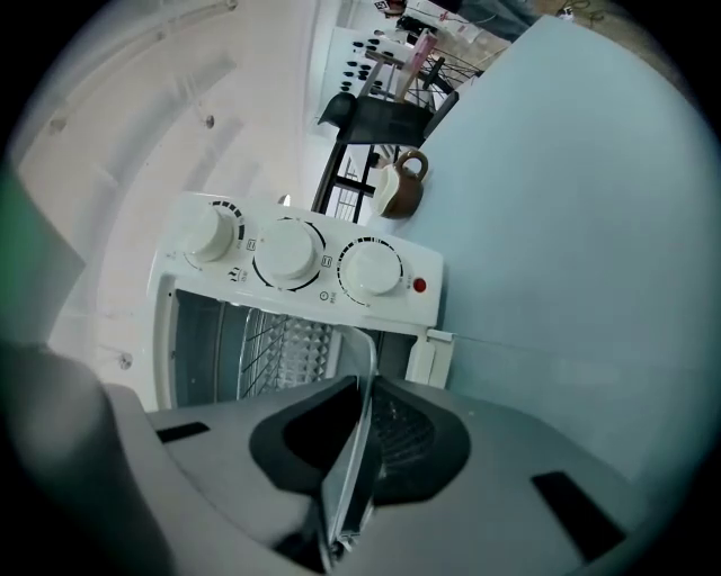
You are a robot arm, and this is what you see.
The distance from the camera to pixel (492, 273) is 121 millimetres.
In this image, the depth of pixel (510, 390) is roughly 83 millimetres.
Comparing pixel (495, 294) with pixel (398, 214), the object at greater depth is pixel (398, 214).
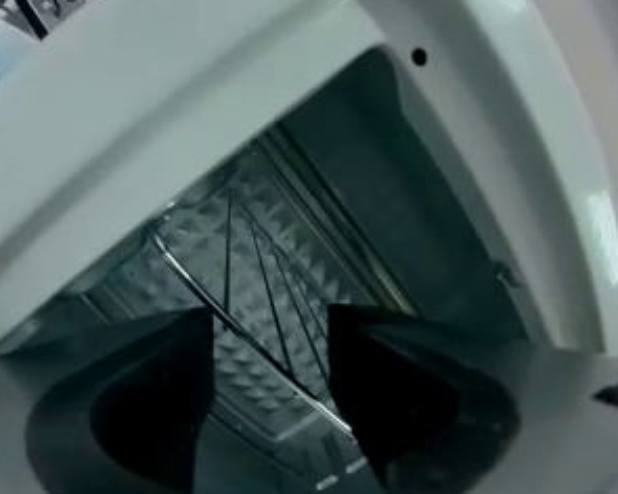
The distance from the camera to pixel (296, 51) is 38 millimetres.
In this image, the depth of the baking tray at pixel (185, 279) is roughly 299 millimetres.
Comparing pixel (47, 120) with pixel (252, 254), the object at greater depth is pixel (252, 254).
